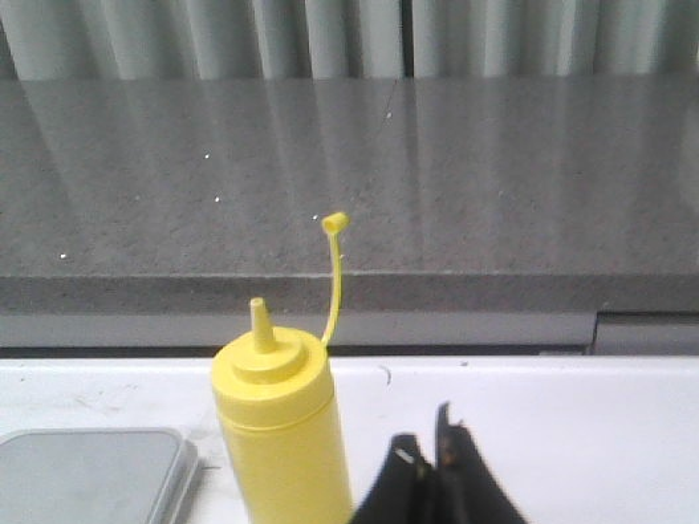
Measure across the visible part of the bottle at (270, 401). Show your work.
Real size ≈ 5.9 cm
Edge pixels: (217, 402), (335, 400)
Size in the image = √((335 - 217)² + (402 - 400)²) = 118 px
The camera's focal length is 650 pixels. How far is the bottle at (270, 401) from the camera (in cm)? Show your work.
Distance from the camera = focal length · real size / size in the image = 650 · 5.9 / 118 = 32.5 cm
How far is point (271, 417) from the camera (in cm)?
32.2
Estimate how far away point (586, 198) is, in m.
0.658
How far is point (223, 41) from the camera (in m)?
1.079
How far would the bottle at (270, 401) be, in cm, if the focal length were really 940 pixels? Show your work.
Distance from the camera = focal length · real size / size in the image = 940 · 5.9 / 118 = 47.0 cm
